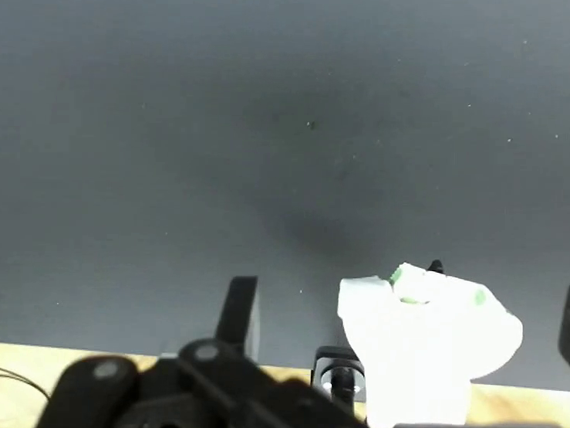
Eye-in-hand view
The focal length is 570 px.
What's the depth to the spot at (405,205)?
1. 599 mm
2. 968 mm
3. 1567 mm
1
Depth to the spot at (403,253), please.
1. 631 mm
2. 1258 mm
1
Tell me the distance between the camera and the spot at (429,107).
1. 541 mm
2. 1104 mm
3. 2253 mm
1
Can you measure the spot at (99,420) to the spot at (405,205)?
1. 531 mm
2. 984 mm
1
